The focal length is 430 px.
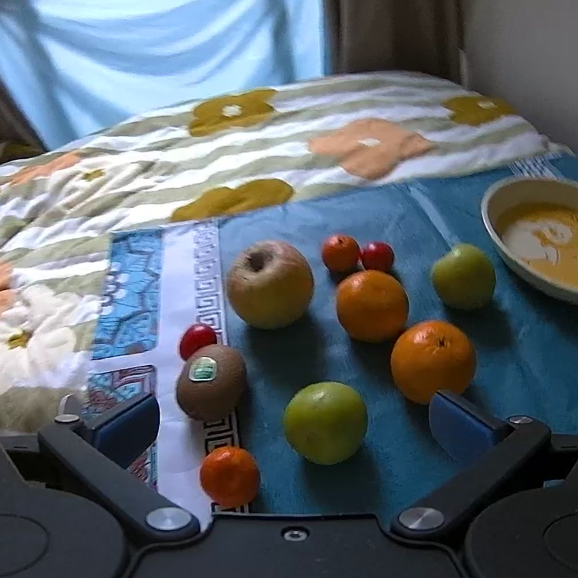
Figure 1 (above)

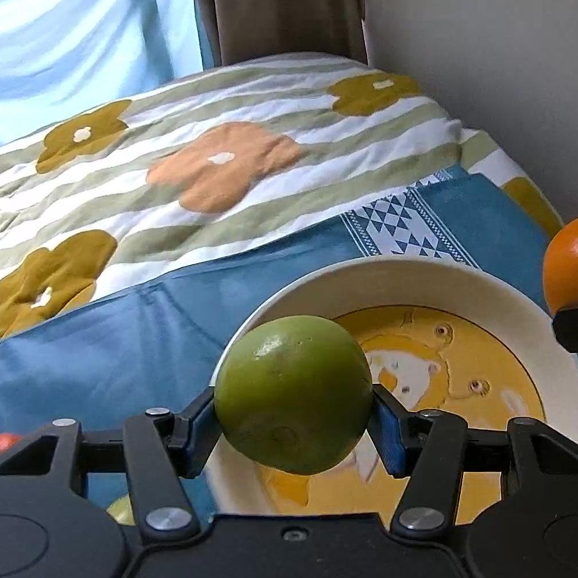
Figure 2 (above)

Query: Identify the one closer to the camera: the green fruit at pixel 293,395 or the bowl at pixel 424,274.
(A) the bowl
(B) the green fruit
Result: B
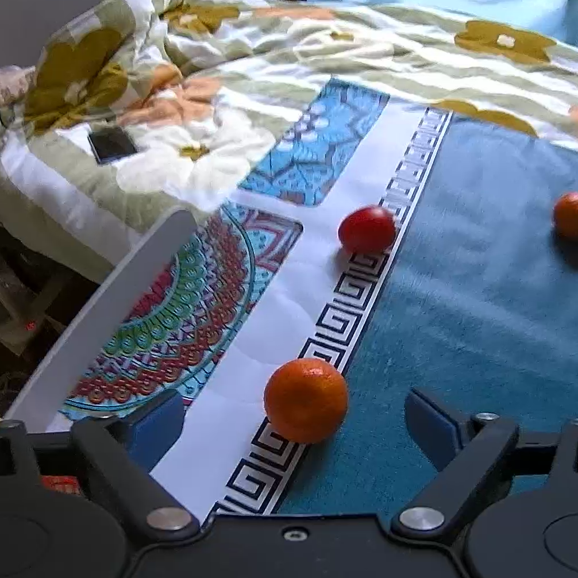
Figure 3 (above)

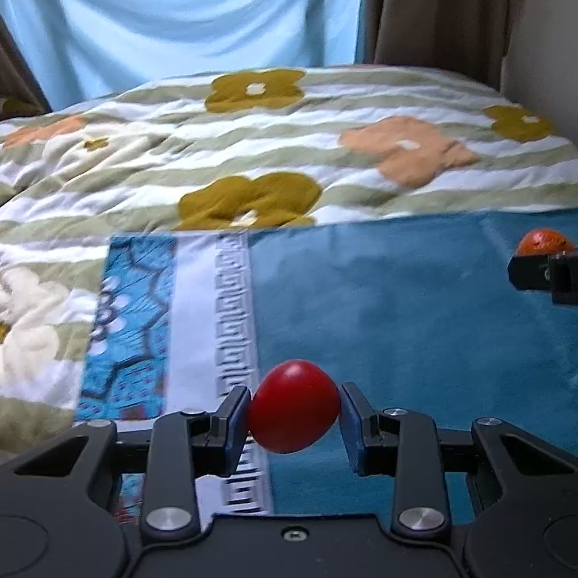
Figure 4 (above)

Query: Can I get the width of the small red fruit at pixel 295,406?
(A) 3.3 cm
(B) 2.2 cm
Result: A
